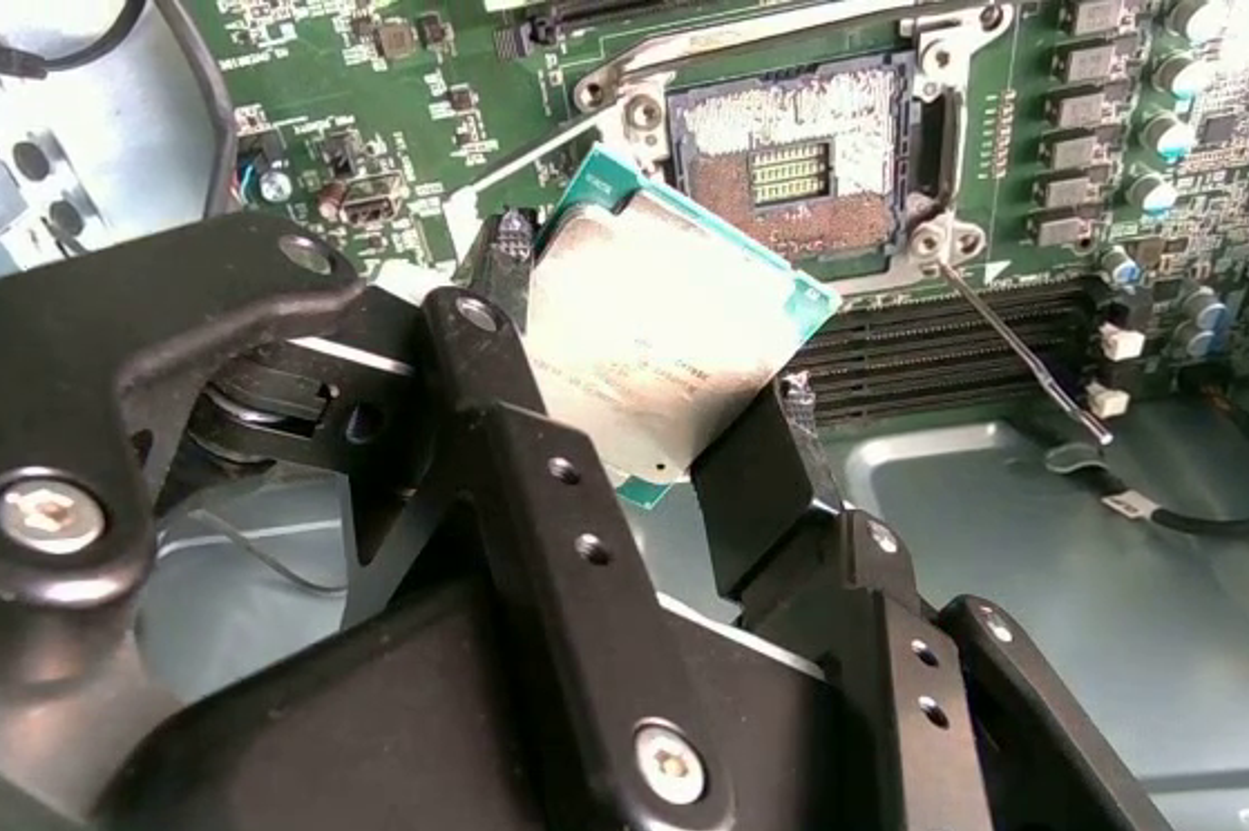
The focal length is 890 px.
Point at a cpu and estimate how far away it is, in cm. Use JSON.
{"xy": [682, 278], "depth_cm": 14.3}
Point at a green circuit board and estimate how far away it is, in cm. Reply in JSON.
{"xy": [427, 92], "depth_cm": 21.7}
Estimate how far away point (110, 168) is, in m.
0.241
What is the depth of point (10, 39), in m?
0.216
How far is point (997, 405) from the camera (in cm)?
27.6
